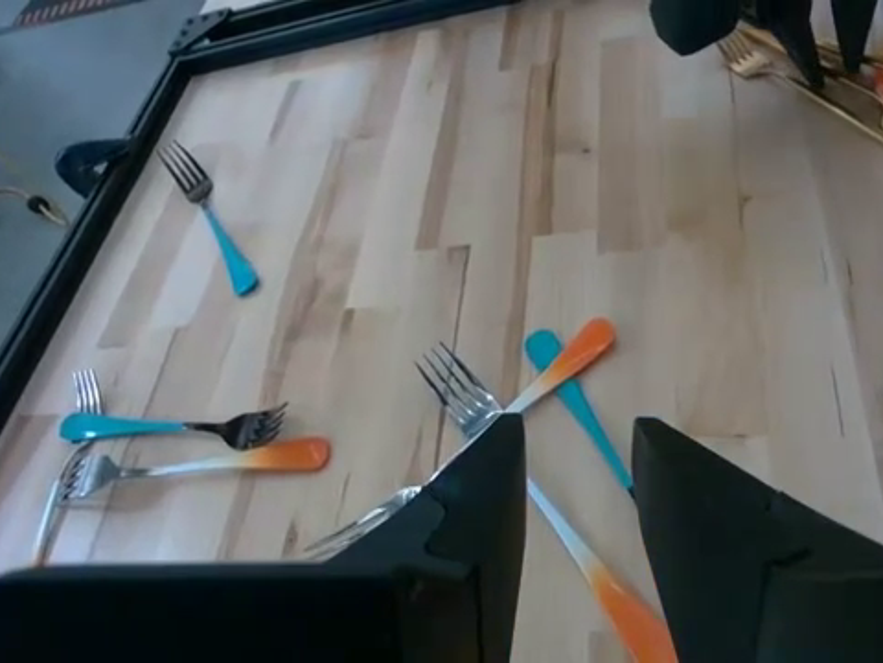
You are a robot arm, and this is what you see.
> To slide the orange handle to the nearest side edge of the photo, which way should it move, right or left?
right
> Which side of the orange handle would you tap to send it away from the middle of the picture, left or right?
left
